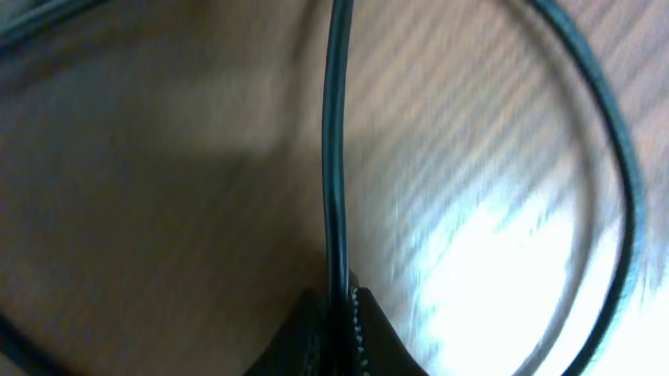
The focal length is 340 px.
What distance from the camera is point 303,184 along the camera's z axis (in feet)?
0.31

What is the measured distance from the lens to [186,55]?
3.70 inches

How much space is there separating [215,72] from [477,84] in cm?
7.3

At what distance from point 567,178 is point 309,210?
7.3 centimetres

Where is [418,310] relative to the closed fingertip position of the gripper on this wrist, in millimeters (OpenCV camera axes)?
(24, 1, 2)

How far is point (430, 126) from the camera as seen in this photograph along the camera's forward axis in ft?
0.31

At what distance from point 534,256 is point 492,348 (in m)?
0.03

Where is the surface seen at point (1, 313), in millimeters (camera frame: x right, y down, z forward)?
(-98, 36, 98)

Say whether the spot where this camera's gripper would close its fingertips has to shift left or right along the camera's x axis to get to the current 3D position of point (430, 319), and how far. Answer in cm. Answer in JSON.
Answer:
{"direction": "right", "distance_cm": 2.8}

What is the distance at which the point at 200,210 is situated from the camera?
0.10 meters

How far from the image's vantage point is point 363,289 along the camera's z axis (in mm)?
92

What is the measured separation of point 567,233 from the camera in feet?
0.31

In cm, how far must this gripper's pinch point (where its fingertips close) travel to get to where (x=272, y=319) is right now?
1.8

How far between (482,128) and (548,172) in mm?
22

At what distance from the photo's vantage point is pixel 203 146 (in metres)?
0.10

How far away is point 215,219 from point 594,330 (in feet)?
0.37

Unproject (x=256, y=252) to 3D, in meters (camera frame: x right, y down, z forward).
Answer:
(-0.023, 0.018, 0.097)

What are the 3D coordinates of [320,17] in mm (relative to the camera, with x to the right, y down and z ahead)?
(-5, -47, 93)

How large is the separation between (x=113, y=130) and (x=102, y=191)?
18mm

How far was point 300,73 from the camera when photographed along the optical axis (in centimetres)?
9.4

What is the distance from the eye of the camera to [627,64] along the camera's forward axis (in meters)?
0.09
